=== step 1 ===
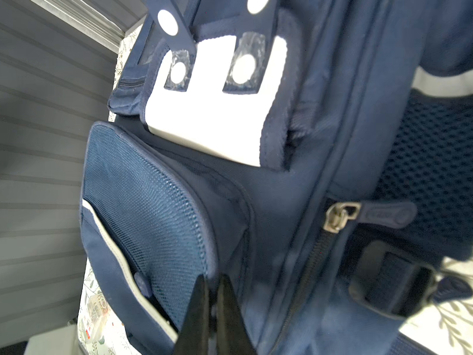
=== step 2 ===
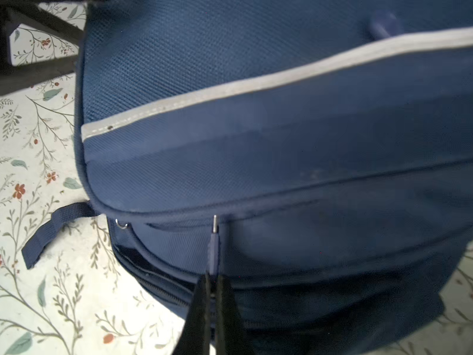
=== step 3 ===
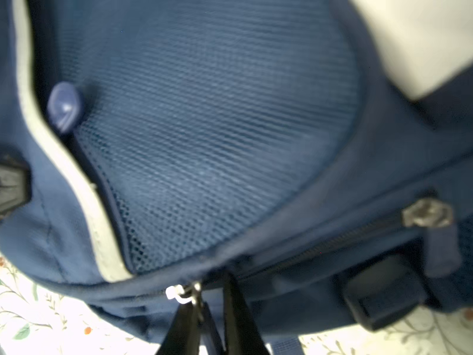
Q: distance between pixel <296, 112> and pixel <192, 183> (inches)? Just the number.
1.6
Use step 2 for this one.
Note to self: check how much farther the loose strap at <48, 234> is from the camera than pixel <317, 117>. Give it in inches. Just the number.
4.4
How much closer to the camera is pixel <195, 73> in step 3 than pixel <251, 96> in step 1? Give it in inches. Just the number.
1.2
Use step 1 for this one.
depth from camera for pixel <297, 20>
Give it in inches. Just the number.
3.7
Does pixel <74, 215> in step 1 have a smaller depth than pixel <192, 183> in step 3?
no
